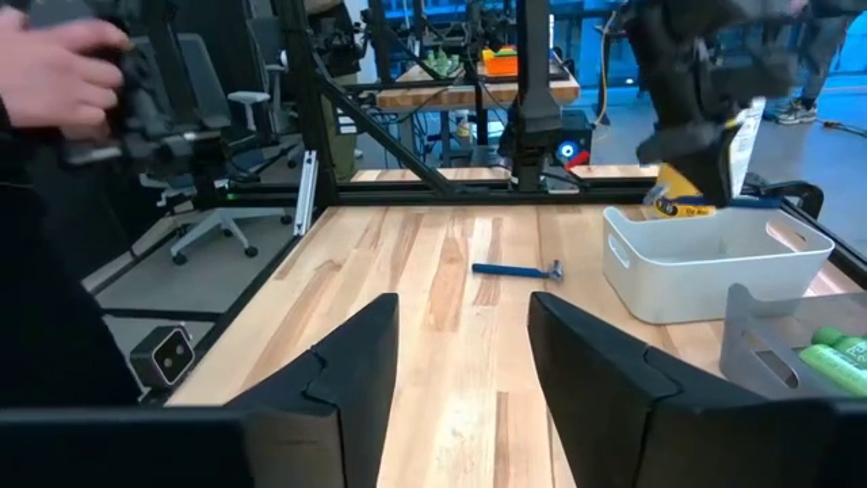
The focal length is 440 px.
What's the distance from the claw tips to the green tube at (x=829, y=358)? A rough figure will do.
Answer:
43 cm
